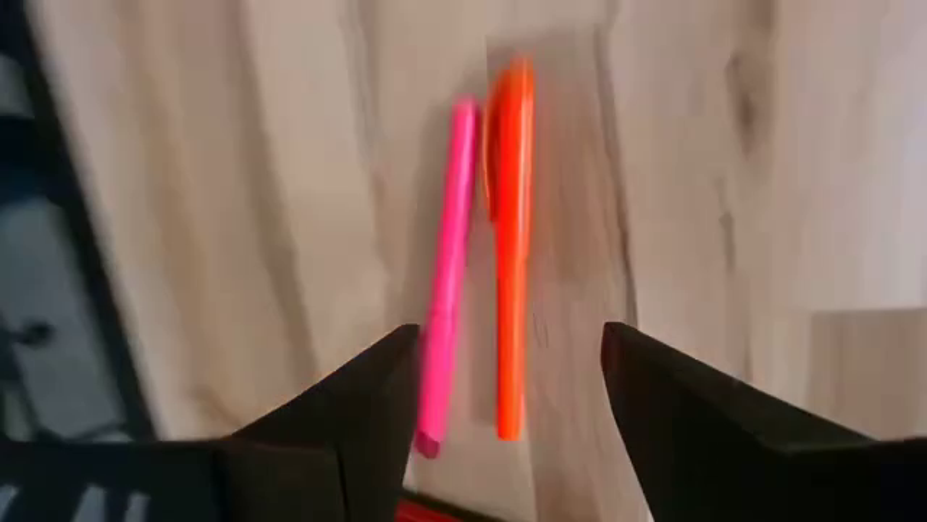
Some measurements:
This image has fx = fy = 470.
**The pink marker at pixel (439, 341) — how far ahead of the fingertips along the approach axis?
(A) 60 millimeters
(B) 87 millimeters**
A

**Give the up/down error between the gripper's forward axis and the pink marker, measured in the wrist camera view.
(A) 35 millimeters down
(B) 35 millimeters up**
A

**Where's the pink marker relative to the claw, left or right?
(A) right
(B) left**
B

